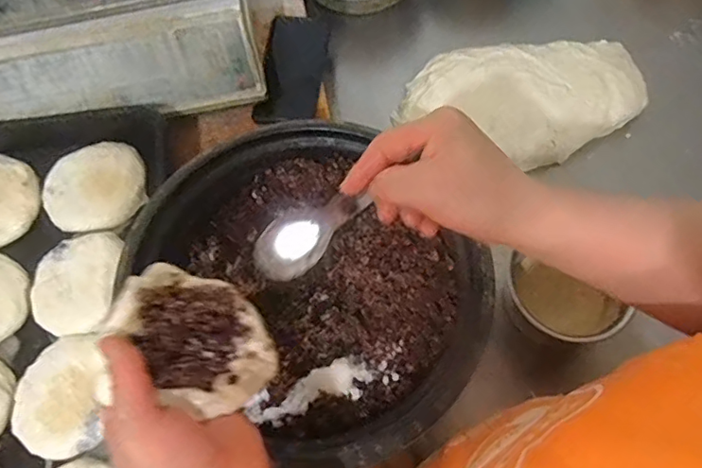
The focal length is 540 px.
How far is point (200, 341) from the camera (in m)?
0.345
